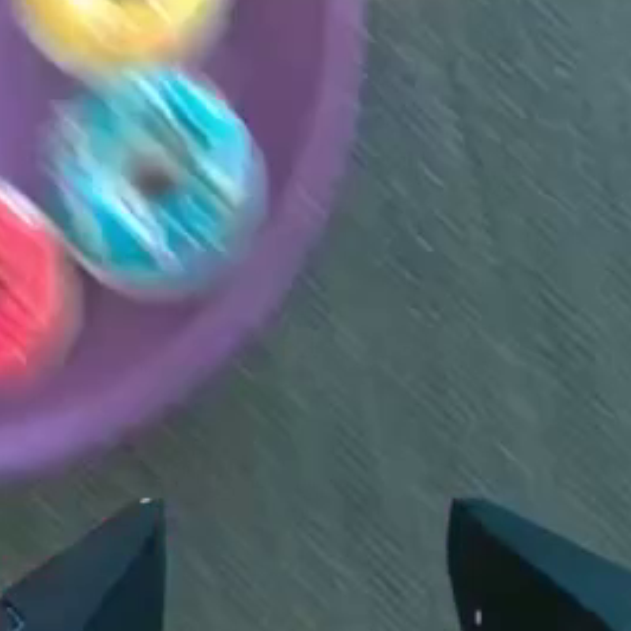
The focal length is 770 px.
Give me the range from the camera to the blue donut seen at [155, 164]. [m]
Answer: About 0.173 m
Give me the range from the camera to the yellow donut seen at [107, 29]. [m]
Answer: About 0.179 m
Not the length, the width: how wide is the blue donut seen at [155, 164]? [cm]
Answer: About 4.7 cm
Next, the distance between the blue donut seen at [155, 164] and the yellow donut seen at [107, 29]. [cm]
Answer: About 3.6 cm
